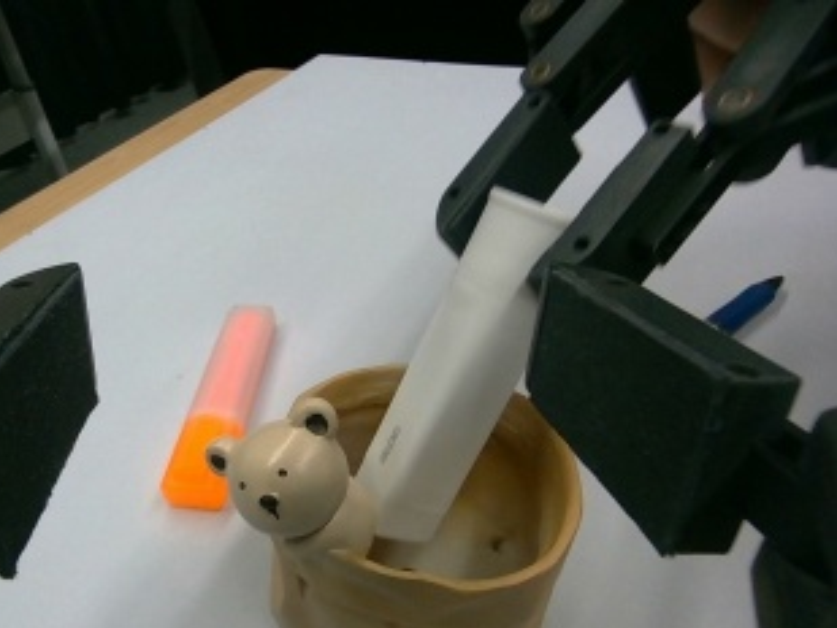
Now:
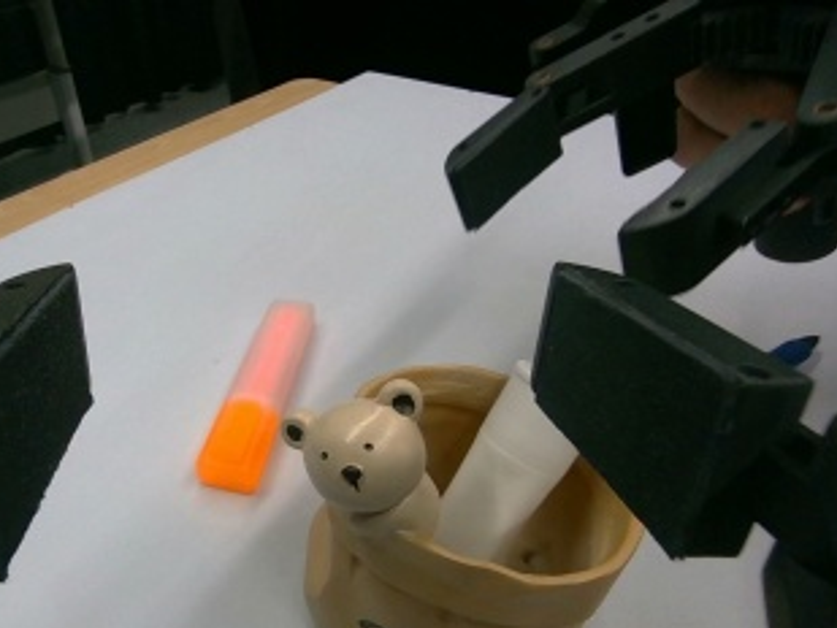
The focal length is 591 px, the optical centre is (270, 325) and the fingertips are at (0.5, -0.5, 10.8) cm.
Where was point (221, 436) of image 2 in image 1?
[183, 456]
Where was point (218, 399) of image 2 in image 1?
[181, 417]
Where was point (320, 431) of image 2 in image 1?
[240, 460]
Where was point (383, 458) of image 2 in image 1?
[297, 483]
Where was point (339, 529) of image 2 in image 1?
[281, 551]
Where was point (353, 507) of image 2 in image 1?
[281, 533]
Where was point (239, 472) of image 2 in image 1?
[204, 490]
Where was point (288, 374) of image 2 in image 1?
[250, 383]
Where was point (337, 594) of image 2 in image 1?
[294, 611]
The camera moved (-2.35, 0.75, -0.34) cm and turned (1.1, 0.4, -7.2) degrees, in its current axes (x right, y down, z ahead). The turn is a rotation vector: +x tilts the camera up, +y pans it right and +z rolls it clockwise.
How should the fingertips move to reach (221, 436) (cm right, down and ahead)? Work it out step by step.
Same point in image 1: (183, 456)
Lens distortion: small
With the camera's turn undone = (183, 456) rotated by (-1.1, -0.4, 7.2) degrees = (162, 456)
Disparity in x = 162 - 221 = -59 px
Pixels from centre = 162 - 270 = -108 px
Depth = (focal length * move right - pixels from centre * move ahead) / disparity = (591 * (-2.35) - (-108) * (-0.34)) / (-59) = (-1388.85 - 36.72) / (-59) = -1425.57 / (-59) = 24.2 cm
Right of the camera = (x - centre x) * depth / focal length = (221 - 270) * 24.2 / 591 = -2.0 cm
Down from the camera = (y - centre y) * depth / focal length = (436 - 325) * 24.2 / 591 = 4.5 cm
Offset = (right, down, depth) - fingertips = (-2.0, 4.5, 24.2) - (0.5, -0.5, 10.8) = (-2.5, 5.0, 13.4) cm
Between the fingers? no
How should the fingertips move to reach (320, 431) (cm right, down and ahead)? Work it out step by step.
Same point in image 1: (240, 460)
Lens distortion: small
With the camera's turn undone = (240, 460) rotated by (-1.1, -0.4, 7.2) degrees = (218, 467)
Disparity in x = 218 - 320 = -102 px
Pixels from centre = 218 - 270 = -52 px
Depth = (focal length * move right - pixels from centre * move ahead) / disparity = (591 * (-2.35) - (-52) * (-0.34)) / (-102) = (-1388.85 - 17.68) / (-102) = -1406.53 / (-102) = 13.8 cm
Right of the camera = (x - centre x) * depth / focal length = (320 - 270) * 13.8 / 591 = 1.2 cm
Down from the camera = (y - centre y) * depth / focal length = (431 - 325) * 13.8 / 591 = 2.5 cm
Offset = (right, down, depth) - fingertips = (1.2, 2.5, 13.8) - (0.5, -0.5, 10.8) = (0.7, 3.0, 3.0) cm
Between the fingers? no
